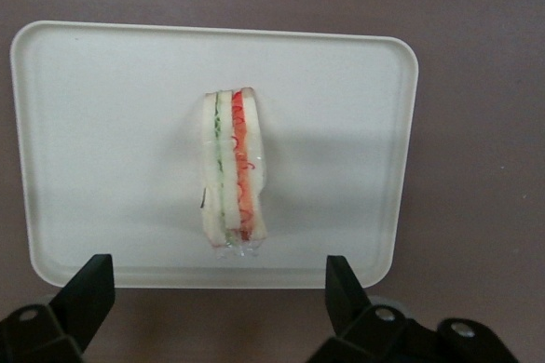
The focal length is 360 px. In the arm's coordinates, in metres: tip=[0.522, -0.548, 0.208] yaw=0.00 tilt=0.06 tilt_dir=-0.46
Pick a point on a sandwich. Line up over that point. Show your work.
Sandwich: pixel (233, 175)
Going straight down, the gripper lands at: (225, 172)
Gap right in the image ≈ 0.007 m
Gap up in the image ≈ -0.003 m
Image right, in the arm's axes = (cos(yaw), sin(yaw)) = (cos(0.00), sin(0.00)) = (1.000, 0.000)
Image up, in the arm's axes = (-sin(yaw), cos(yaw)) = (0.000, 1.000)
Move = gap right × image right + gap up × image up = 0.007 × (1.000, 0.000) + (-0.003) × (0.000, 1.000) = (0.007, -0.003) m
Target = tip + move = (0.522, -0.548) + (0.007, -0.003) = (0.529, -0.551) m
Distance to move = √(0.007² + (-0.003)²) = 0.008 m
Lined up before the move (within 0.02 m)? 0.008 < 0.02, so yes
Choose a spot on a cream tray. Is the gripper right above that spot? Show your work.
Cream tray: pixel (88, 150)
Going straight down, the gripper lands at: (225, 172)
Gap right in the image ≈ -0.133 m
Gap up in the image ≈ 0.012 m
Image right, in the arm's axes = (cos(yaw), sin(yaw)) = (cos(0.00), sin(0.00)) = (1.000, 0.000)
Image up, in the arm's axes = (-sin(yaw), cos(yaw)) = (0.000, 1.000)
Move = gap right × image right + gap up × image up = -0.133 × (1.000, 0.000) + 0.012 × (0.000, 1.000) = (-0.133, 0.012) m
Target = tip + move = (0.522, -0.548) + (-0.133, 0.012) = (0.389, -0.536) m
Distance to move = √((-0.133)² + 0.012²) = 0.134 m
Lined up (within 0.02 m)? 0.134 ≥ 0.02, so no
